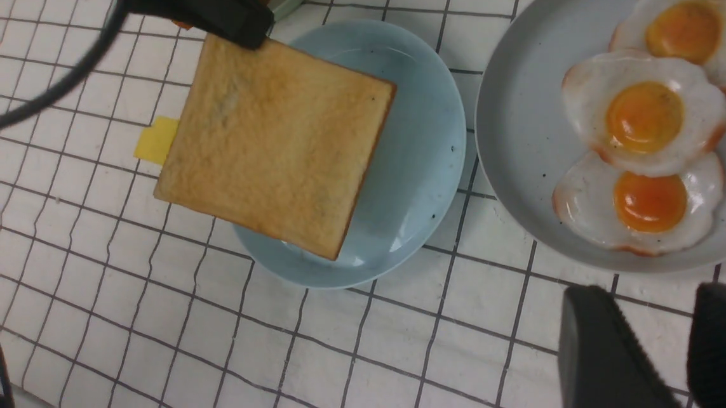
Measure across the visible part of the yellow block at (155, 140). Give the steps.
Real span ≈ 3.6 cm
Edges: (148, 161), (164, 117)
Span in the image = √((164 - 148)² + (161 - 117)²) = 47 px
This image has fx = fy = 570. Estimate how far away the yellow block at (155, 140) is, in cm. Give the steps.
Depth = focal length · real span / span in the image = 570 · 3.6 / 47 = 43.7 cm
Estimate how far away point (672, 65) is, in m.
0.325
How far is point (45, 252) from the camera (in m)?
0.522
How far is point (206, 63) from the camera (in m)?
0.365
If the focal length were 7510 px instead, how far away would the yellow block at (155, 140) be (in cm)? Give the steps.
Depth = focal length · real span / span in the image = 7510 · 3.6 / 47 = 575.2 cm
